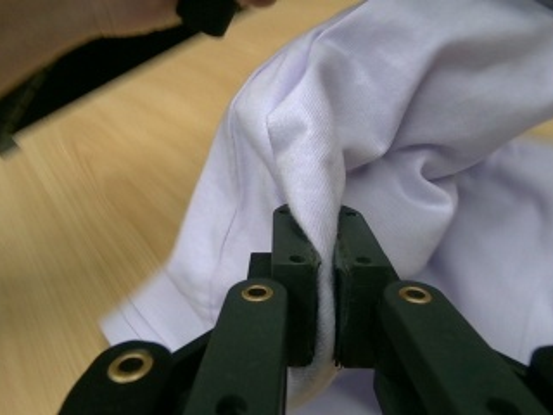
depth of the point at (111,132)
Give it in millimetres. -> approximately 387 mm
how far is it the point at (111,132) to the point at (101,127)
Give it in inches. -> approximately 1.0 in
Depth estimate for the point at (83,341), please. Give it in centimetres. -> approximately 20.8 cm
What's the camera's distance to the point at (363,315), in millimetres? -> approximately 76 mm
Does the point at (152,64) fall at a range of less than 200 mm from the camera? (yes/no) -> no
